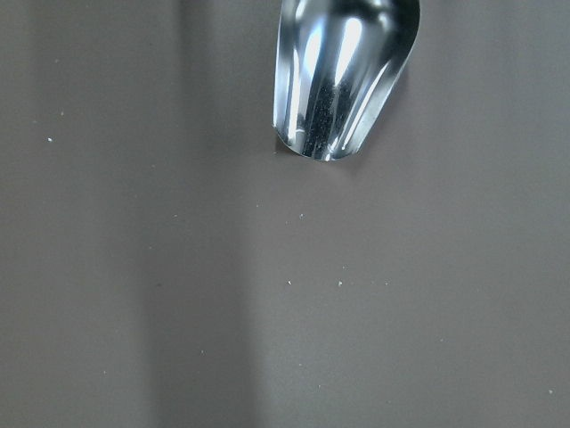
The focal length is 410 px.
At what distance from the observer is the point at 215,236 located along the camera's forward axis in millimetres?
331

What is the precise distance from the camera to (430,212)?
0.33m

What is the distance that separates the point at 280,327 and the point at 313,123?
163 millimetres

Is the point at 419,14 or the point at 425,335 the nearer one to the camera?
the point at 419,14

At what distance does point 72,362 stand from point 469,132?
370 mm

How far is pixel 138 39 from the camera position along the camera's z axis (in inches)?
12.89

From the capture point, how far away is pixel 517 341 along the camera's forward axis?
32.8 cm

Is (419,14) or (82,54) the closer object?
(419,14)

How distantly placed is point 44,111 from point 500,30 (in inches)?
14.44

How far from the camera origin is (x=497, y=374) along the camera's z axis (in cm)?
32.9

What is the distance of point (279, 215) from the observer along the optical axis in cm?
32.9

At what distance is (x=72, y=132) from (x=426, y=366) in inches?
13.41

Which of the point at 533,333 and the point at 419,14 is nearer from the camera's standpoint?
the point at 419,14

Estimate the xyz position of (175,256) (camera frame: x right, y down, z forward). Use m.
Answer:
(-0.090, 0.035, 0.332)

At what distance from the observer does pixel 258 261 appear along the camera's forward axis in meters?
0.33

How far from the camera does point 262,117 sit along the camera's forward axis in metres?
0.33

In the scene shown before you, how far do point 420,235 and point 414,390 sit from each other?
0.409 feet

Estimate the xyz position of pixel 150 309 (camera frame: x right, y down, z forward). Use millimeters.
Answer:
(-110, 79, 334)

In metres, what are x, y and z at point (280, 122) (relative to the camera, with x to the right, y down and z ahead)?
(-0.004, -0.067, 0.307)

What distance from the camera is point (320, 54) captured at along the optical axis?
0.30m

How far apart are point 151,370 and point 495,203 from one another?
30.7 centimetres
